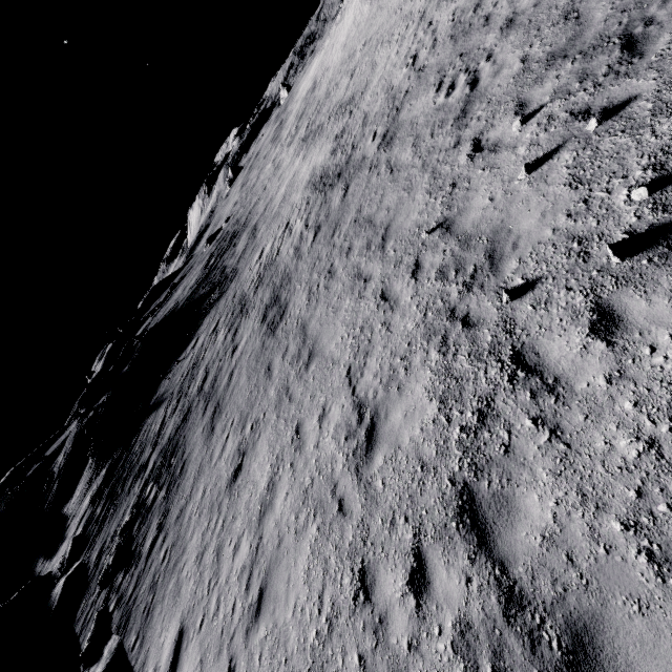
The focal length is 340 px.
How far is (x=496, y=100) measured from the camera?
827cm

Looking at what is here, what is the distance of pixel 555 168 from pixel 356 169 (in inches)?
399

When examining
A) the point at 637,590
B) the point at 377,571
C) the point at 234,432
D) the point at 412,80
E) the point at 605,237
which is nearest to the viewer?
the point at 637,590

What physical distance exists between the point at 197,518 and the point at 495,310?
11235mm

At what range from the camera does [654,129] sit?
4.79 meters

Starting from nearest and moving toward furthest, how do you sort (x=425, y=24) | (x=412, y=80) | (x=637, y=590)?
(x=637, y=590) < (x=412, y=80) < (x=425, y=24)

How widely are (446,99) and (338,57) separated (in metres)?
34.8

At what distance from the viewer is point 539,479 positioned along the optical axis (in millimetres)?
3998

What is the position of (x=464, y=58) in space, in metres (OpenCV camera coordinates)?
(4.10, -8.86, 10.72)

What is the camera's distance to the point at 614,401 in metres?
3.75

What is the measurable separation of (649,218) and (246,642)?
989cm

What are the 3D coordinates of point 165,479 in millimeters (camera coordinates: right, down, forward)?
(-7823, 6572, 15406)

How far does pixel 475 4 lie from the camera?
466 inches

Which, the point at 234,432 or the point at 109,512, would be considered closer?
the point at 234,432

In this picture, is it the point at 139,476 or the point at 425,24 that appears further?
the point at 139,476

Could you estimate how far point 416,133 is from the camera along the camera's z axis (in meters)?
11.2

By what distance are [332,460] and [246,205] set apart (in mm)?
48840

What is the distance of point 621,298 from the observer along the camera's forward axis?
13.6 feet

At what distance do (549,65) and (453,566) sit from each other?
9739mm

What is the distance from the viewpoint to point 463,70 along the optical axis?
10.4 metres

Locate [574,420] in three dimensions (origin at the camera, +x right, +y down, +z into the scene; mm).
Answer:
(2827, 1000, 3977)

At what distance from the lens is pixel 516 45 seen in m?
8.62
